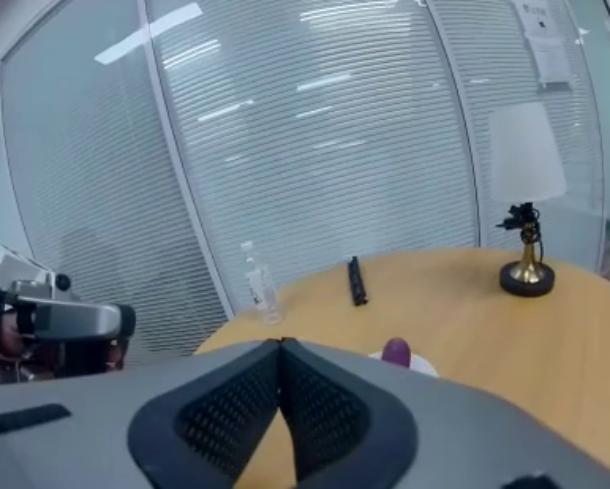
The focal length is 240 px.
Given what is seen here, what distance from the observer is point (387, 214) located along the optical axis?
0.877 m

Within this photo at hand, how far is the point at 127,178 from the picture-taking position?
0.796 meters

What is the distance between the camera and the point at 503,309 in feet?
1.376

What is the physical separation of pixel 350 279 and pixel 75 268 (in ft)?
4.228

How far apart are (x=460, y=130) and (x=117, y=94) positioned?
4.557ft

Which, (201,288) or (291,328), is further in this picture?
(201,288)

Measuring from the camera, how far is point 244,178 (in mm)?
822

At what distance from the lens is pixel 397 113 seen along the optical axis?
2.536 feet

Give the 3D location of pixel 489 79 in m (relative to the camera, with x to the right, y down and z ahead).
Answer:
(0.769, -0.647, 0.718)

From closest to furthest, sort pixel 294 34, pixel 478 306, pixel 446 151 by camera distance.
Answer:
pixel 478 306
pixel 294 34
pixel 446 151

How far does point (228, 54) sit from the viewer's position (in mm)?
687

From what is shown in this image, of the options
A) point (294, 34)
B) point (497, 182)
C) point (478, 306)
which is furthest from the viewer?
point (294, 34)

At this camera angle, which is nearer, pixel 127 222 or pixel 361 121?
pixel 361 121

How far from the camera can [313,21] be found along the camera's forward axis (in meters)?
0.663

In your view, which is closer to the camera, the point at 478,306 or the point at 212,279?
the point at 478,306

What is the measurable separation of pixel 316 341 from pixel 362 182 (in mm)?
572

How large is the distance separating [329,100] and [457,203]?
639 mm

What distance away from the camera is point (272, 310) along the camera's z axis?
0.621m

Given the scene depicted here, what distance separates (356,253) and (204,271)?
1.991 feet

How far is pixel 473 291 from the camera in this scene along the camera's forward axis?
50.7 centimetres

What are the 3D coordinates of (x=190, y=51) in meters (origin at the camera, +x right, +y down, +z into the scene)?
(-0.423, -0.721, 0.672)

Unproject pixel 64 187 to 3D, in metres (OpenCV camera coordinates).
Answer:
(-1.119, -0.243, 0.783)

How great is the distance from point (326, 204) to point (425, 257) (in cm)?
38.5
